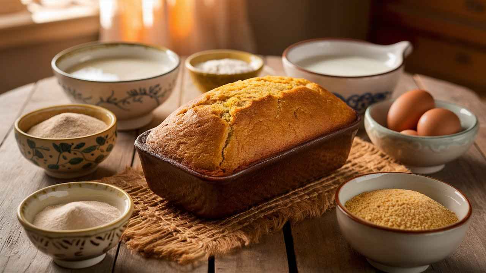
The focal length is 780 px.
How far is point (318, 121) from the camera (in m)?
0.913
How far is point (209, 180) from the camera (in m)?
0.805
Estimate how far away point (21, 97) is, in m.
1.209
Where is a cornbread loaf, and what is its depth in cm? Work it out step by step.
Pixel: (248, 123)
Edge pixels: (147, 145), (344, 102)
Size in the image = √((344 − 147)² + (145 − 102)²) = 202 px
Actual size ≈ 22.5 cm
Depth = focal length × actual size ÷ size in the image = 780 × 22.5 ÷ 202 = 86.9 cm
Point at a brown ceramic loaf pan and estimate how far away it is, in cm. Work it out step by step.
Pixel: (246, 179)
Edge pixels: (152, 190), (347, 157)
Size in the image = √((347 − 152)² + (190 − 157)²) = 198 px
Actual size ≈ 21.7 cm
Depth = focal length × actual size ÷ size in the image = 780 × 21.7 ÷ 198 = 85.5 cm
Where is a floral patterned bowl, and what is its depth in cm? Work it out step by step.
Pixel: (119, 92)
Edge pixels: (53, 70), (172, 88)
Size in the image = √((172 − 53)² + (88 − 70)²) = 120 px
Actual size ≈ 16.6 cm
Depth = focal length × actual size ÷ size in the image = 780 × 16.6 ÷ 120 = 107.9 cm
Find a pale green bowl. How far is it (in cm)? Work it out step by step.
Pixel: (419, 145)
Edge pixels: (366, 131), (473, 142)
Size in the image = √((473 − 366)² + (142 − 131)²) = 108 px
Actual size ≈ 13.4 cm
Depth = focal length × actual size ÷ size in the image = 780 × 13.4 ÷ 108 = 96.8 cm
